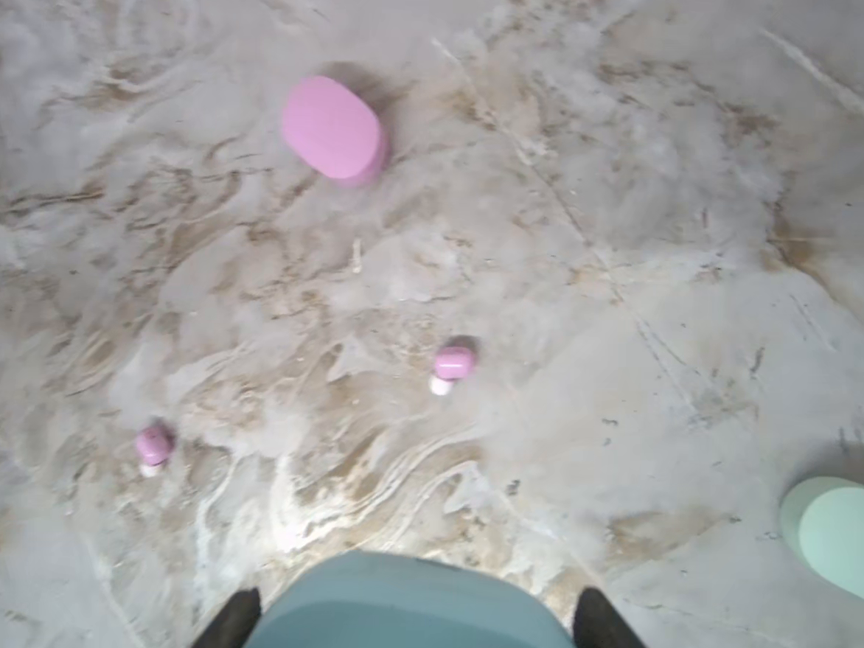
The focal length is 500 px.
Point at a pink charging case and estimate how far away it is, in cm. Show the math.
Position in the image: (333, 130)
Edge pixels: (289, 94), (380, 169)
Size in pixels = √((380 − 289)² + (169 − 94)²) = 118 px
True size ≈ 6.3 cm
Distance from the camera = focal length × true size / size in pixels = 500 × 6.3 / 118 = 26.7 cm
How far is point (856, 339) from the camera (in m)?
0.223
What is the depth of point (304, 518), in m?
0.287
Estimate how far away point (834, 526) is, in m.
0.204
